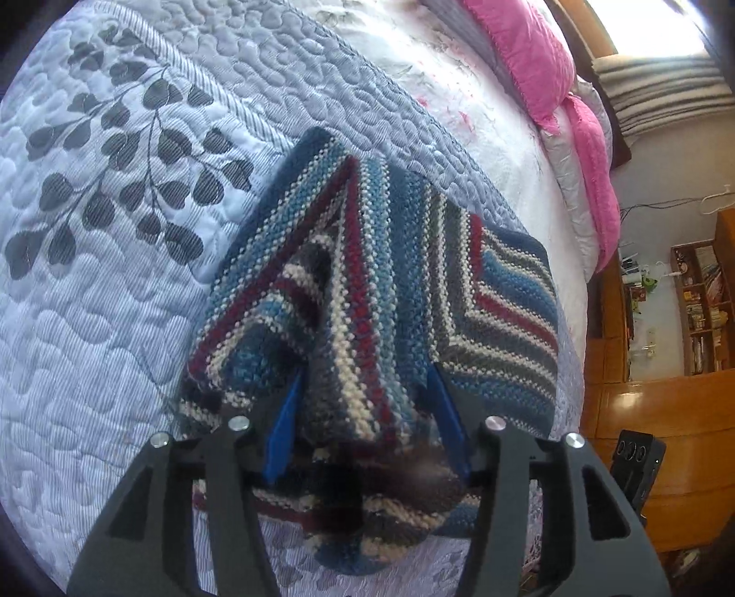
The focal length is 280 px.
depth of point <225, 358>: 12.5 cm
3D distance between point <225, 358> and point <568, 290>: 81.8 cm
point <230, 393>–point <273, 233> distance: 9.1 cm
depth of point <230, 393>: 11.5 cm
true distance point <188, 313> to point <604, 226>: 116.0 cm
point <188, 313> or point <568, 290> in front: point <188, 313>
camera depth of point <273, 233>: 15.3 cm
point <363, 402> depth: 10.1 cm
